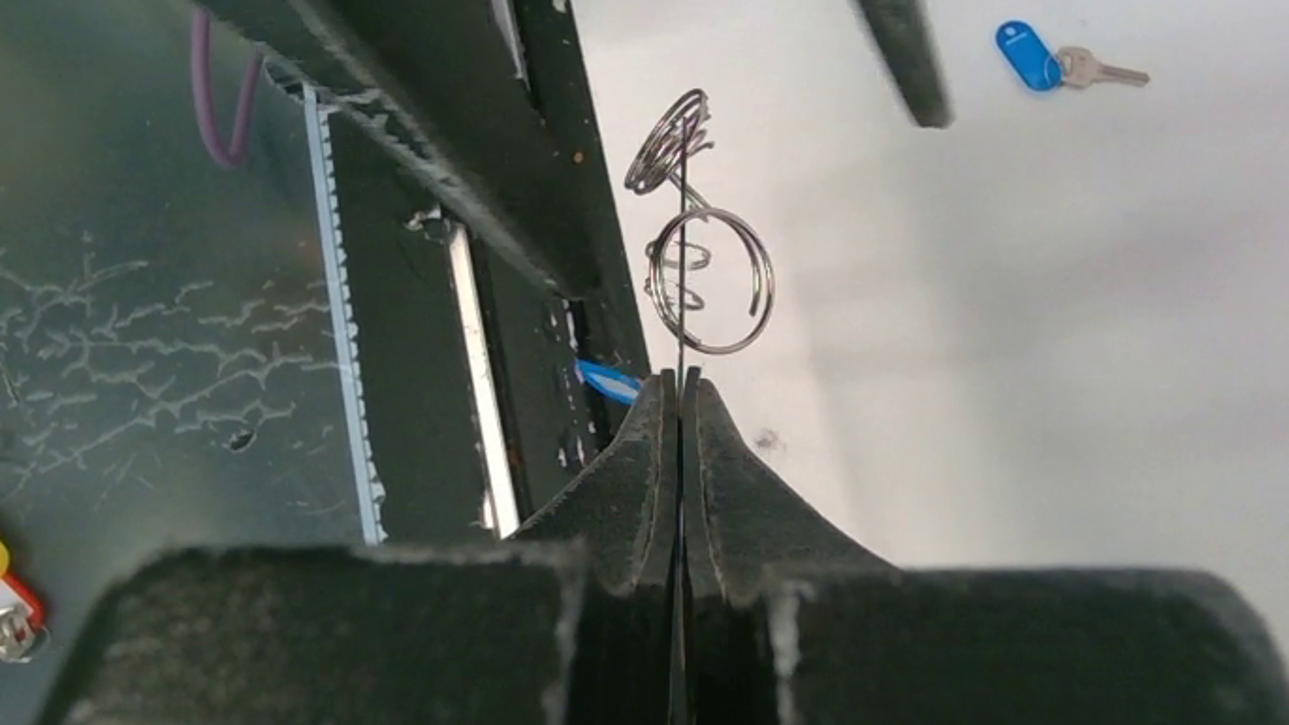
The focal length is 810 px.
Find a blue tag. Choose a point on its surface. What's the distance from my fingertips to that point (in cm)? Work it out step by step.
Where the fingertips would meet: pixel (679, 392), depth ≈ 14.9 cm
Blue tag: pixel (1037, 68), depth ≈ 46.1 cm
Ahead = object depth - fingertip depth = 46.1 - 14.9 = 31.2 cm
Right of the fingertips ≈ 20.1 cm
Down from the fingertips ≈ -14.9 cm
Straight-line distance = sqrt(ahead^2 + right^2 + down^2) = sqrt(31.2^2 + 20.1^2 + (-14.9)^2) = 40.0 cm
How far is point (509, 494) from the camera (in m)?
0.42
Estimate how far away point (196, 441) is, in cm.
43.0
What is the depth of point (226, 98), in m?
0.47
